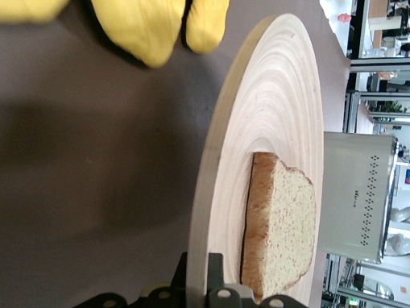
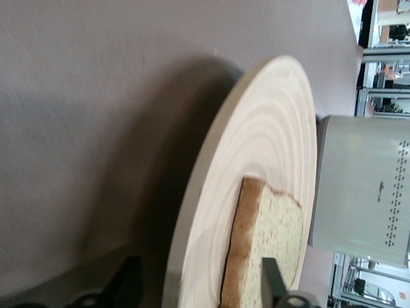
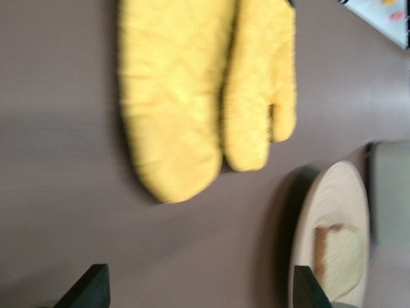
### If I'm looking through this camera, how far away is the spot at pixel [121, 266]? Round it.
0.23 m

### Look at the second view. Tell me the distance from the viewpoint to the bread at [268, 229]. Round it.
0.25 m

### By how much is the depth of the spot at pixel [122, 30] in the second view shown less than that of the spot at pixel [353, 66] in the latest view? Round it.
0.49 m

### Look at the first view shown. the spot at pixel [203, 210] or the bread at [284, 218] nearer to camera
the spot at pixel [203, 210]

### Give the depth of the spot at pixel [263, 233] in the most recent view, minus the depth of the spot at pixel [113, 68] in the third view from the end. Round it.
0.17 m

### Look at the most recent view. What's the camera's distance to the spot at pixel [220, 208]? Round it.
0.31 m

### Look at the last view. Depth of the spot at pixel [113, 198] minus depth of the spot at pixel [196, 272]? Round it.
-0.06 m

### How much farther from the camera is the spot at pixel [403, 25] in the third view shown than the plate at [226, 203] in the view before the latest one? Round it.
0.86 m

